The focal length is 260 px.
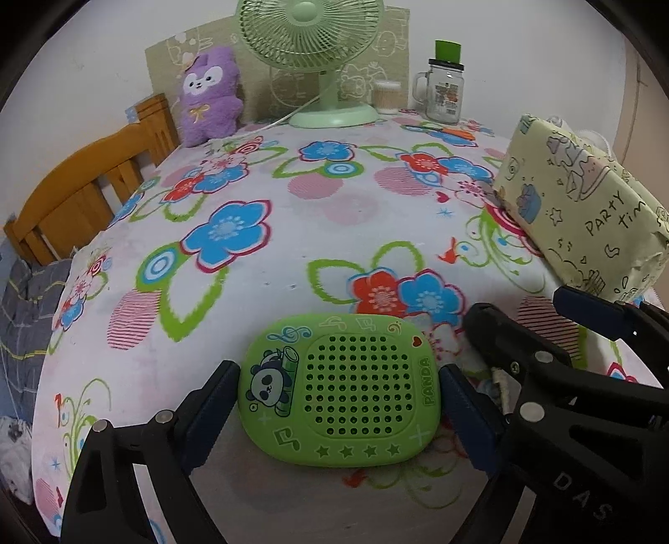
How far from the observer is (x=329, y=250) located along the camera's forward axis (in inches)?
6.76

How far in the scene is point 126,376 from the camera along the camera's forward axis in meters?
0.115

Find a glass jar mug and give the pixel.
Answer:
(446, 87)

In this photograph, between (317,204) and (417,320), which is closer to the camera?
(417,320)

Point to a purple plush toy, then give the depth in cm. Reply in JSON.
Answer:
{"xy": [209, 96], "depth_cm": 32.7}

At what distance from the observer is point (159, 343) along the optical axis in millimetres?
131

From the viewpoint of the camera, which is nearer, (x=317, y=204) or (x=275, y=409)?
(x=275, y=409)

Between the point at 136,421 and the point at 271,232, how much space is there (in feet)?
0.529

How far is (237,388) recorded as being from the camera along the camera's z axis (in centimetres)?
10.3

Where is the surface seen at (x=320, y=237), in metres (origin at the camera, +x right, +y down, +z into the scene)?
(-0.012, -0.040, 0.181)

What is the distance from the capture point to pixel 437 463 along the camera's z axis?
0.289ft

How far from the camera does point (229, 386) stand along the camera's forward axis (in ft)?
0.316

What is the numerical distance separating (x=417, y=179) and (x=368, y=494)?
257mm

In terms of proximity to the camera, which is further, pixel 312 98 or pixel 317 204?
pixel 312 98

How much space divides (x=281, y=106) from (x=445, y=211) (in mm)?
482

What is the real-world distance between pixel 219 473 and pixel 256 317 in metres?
0.088

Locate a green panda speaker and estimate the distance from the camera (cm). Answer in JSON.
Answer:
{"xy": [341, 388], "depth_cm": 10.6}

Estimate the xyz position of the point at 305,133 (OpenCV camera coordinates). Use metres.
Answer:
(-0.050, -0.251, 0.349)

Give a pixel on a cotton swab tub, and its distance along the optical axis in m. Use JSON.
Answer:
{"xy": [386, 96], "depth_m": 0.403}

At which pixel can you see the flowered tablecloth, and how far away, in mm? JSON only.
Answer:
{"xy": [267, 267], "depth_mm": 165}

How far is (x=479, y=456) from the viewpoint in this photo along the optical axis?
6.1 cm

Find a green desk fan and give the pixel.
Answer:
(318, 51)

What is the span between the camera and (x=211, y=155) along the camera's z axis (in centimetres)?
33.3
